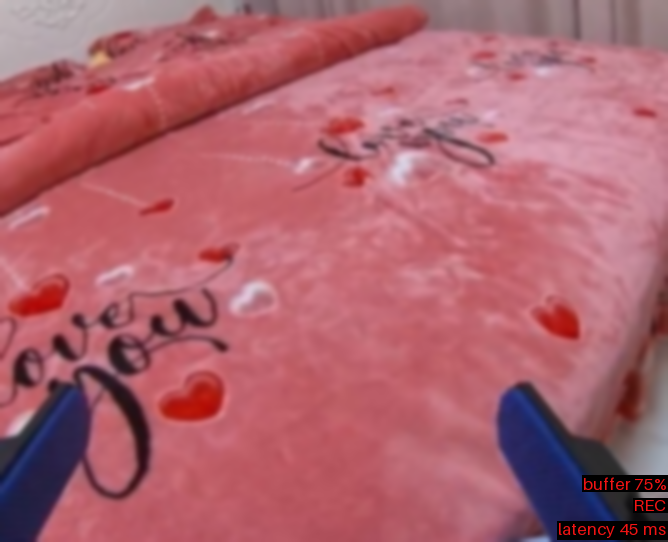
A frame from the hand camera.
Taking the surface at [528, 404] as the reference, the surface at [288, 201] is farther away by 21 inches.
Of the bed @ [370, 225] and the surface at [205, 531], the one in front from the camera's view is the surface at [205, 531].
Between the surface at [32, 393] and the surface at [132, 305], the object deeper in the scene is the surface at [132, 305].
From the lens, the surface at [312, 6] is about 89 inches away.
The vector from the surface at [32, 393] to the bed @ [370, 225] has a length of 15 inches.
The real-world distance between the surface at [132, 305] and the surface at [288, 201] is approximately 10 inches.
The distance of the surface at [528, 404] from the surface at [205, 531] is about 9 inches.
